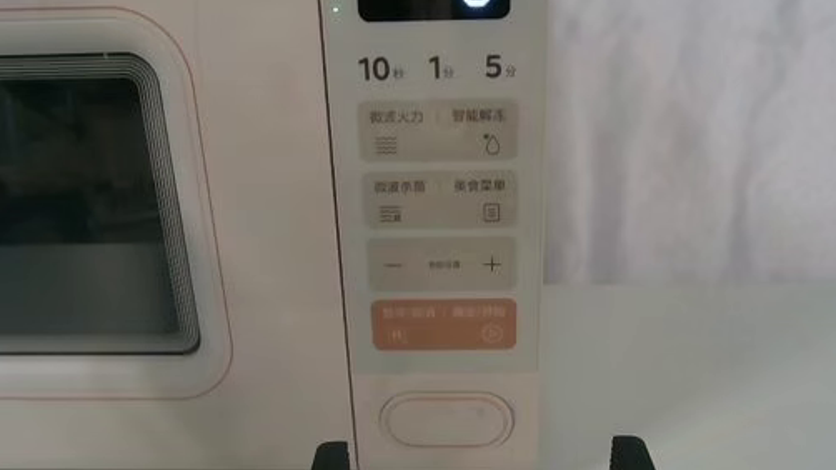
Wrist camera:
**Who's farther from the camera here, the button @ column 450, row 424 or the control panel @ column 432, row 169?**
the button

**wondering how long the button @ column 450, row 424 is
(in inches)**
2.3 in

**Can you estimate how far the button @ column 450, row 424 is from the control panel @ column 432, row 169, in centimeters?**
11.4 cm

